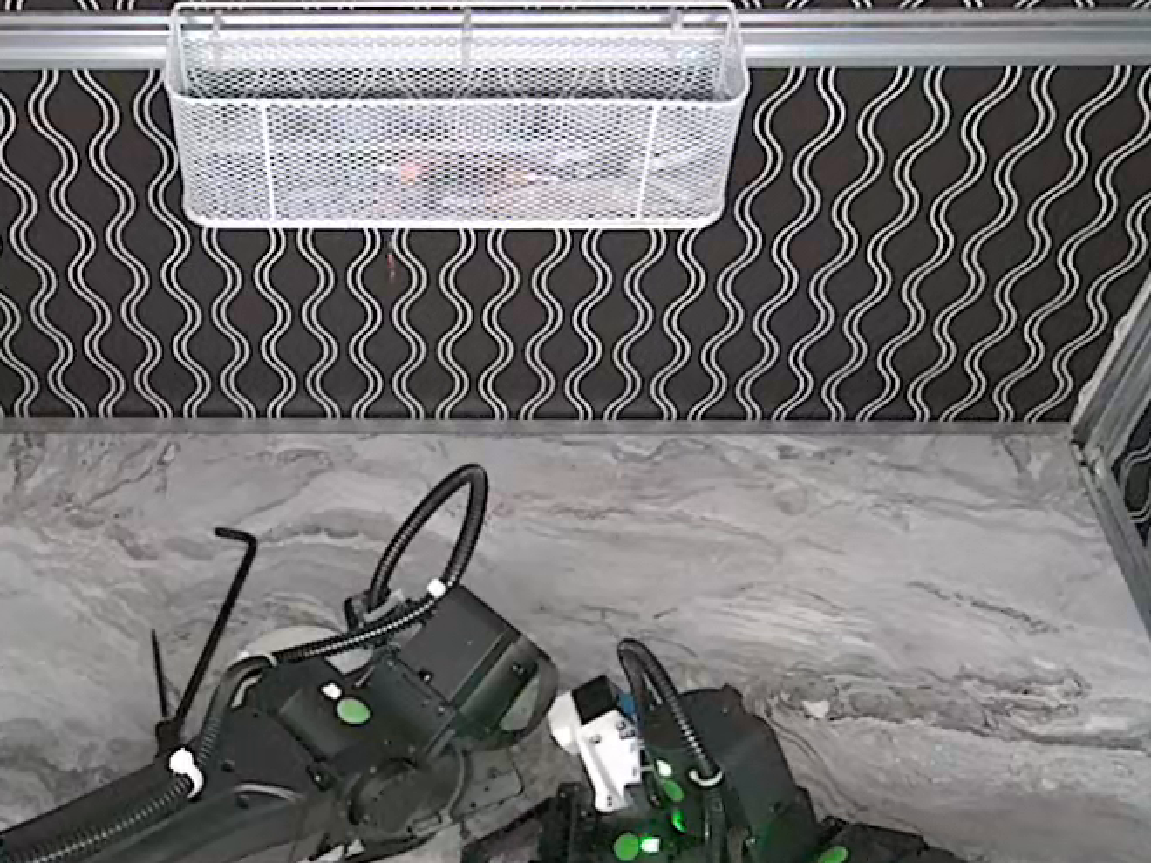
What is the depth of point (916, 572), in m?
1.119
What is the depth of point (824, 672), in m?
1.059
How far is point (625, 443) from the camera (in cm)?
121.8
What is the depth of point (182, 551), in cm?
113.2
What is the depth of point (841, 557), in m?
1.132
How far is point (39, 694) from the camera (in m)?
1.044
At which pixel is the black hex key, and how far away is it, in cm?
(231, 597), 110.1 cm
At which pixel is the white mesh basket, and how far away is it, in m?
(614, 133), 0.959 m
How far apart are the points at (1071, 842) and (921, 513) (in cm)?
32.6
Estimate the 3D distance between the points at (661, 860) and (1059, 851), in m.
0.415
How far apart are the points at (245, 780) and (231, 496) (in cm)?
65.5
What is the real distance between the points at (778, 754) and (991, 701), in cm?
47.0
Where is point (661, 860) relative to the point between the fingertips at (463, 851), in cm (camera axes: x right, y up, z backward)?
10.6, 1.8, 10.2
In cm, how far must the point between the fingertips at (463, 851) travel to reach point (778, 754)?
23.9
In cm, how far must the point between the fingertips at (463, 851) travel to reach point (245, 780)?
30.9
